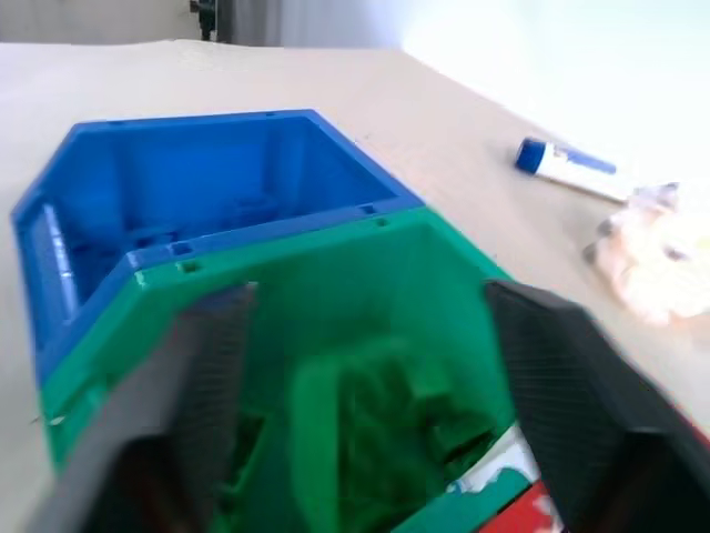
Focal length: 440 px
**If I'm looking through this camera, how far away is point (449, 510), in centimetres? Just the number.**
11.9

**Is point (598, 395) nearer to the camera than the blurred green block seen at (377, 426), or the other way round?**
point (598, 395)

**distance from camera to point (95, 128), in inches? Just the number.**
8.7

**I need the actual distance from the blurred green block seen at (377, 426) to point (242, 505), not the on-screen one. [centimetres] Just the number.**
6.6

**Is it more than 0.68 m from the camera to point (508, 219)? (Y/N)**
N

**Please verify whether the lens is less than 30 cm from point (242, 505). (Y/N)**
Y

